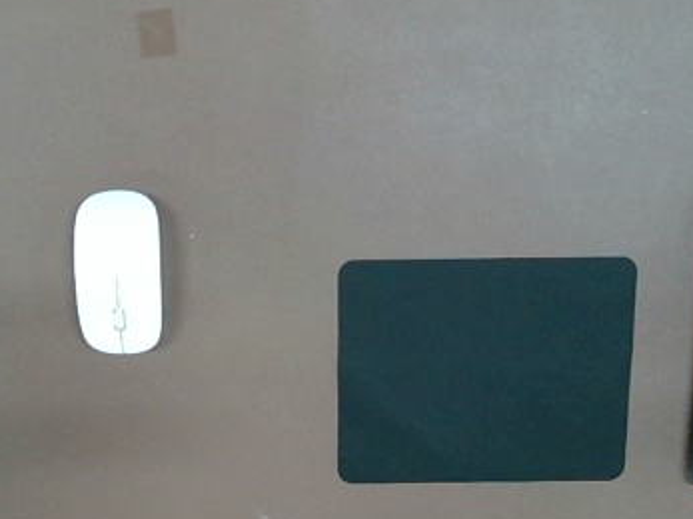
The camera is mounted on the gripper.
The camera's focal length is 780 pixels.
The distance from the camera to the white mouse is 52 cm.
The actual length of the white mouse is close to 11 cm.
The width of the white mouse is 6 cm.
